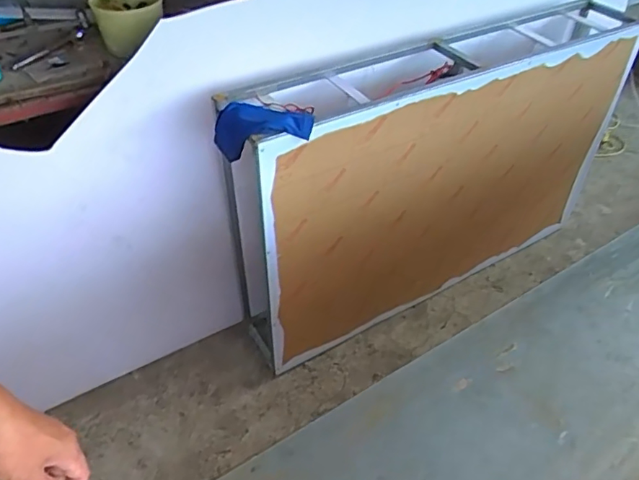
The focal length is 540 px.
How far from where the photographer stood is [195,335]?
1653mm

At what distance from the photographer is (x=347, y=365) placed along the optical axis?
1601mm

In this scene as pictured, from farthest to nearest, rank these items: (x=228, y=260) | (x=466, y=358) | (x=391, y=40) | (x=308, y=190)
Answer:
(x=228, y=260)
(x=391, y=40)
(x=308, y=190)
(x=466, y=358)

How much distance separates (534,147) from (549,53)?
28.4 cm

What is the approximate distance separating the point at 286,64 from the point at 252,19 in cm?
11.6

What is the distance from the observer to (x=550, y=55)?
141.6 cm

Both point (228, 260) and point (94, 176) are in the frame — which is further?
point (228, 260)

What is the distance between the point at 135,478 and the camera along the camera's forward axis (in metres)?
1.347

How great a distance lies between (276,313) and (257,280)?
123 millimetres

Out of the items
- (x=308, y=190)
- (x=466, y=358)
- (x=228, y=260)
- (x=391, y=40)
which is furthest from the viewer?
(x=228, y=260)

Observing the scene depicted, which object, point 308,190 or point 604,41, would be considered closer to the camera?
point 308,190

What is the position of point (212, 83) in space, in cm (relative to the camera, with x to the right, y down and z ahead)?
(-23.3, -34.0, 118.1)

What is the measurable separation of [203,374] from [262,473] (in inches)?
38.37

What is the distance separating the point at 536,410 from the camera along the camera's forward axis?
0.655m

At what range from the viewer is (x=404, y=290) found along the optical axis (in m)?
1.625

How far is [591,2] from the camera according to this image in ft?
5.393

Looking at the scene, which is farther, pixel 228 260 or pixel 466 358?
pixel 228 260

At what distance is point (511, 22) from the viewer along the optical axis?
5.285ft

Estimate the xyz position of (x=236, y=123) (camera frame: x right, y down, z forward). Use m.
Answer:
(-0.161, -0.227, 1.058)

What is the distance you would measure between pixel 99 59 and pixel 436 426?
1.144 metres

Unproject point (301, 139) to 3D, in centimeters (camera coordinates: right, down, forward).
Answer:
(-3.4, -19.5, 105.5)

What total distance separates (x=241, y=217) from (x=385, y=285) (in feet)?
1.643

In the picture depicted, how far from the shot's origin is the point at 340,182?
1238 mm
